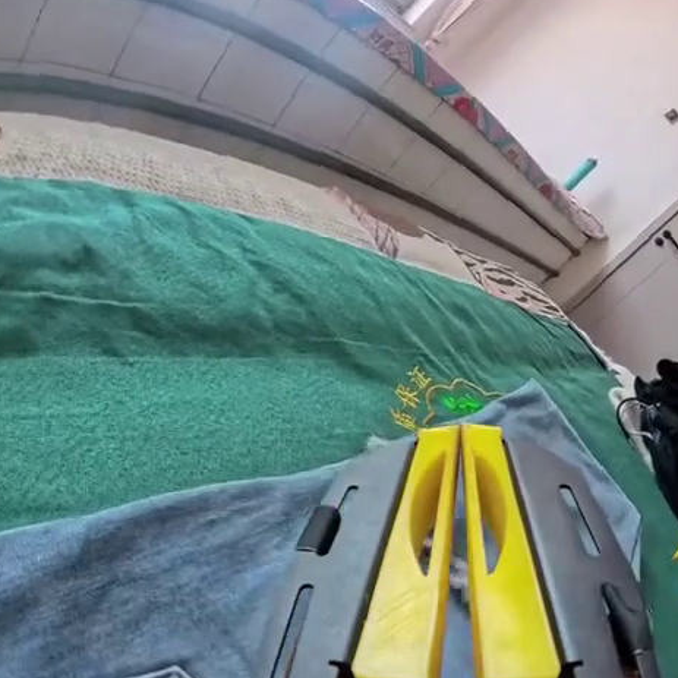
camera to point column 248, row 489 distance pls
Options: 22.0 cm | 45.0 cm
22.0 cm
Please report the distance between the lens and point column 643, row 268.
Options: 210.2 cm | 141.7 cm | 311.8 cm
210.2 cm
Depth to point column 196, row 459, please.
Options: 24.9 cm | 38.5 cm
24.9 cm
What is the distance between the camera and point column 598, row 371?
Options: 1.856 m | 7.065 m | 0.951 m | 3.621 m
0.951 m
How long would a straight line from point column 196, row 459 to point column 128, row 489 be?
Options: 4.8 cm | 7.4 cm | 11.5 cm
4.8 cm
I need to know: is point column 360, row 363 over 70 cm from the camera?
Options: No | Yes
No
